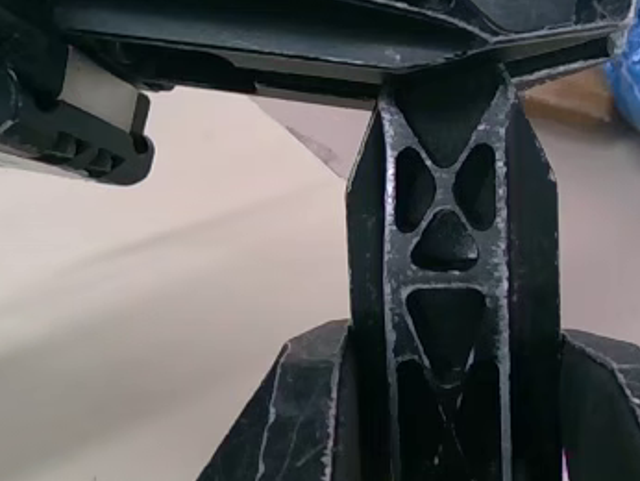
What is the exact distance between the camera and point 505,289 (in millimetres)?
86

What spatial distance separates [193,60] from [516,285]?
0.165 ft

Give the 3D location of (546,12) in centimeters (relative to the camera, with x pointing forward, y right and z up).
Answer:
(8.9, 2.9, 2.9)

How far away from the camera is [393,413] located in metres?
0.086

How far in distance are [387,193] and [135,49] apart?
3.7 centimetres

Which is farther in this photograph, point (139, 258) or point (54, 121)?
point (139, 258)

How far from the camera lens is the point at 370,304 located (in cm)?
8.8

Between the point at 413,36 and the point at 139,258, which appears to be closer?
the point at 413,36

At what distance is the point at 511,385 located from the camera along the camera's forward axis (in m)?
0.085

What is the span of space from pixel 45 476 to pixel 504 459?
0.221 m

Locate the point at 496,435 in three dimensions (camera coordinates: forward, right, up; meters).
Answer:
(0.084, 0.021, -0.023)

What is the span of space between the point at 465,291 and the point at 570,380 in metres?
0.016

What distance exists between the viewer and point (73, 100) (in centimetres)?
9.8

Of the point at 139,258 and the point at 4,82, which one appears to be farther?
the point at 139,258

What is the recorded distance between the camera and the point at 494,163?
0.087 meters

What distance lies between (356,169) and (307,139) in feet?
1.136

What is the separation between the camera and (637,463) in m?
0.064

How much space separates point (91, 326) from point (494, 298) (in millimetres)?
257

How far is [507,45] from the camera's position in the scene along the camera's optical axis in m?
0.086

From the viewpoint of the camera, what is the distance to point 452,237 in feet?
0.286

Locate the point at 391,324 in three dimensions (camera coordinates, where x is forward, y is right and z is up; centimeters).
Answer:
(8.6, 0.9, -1.0)
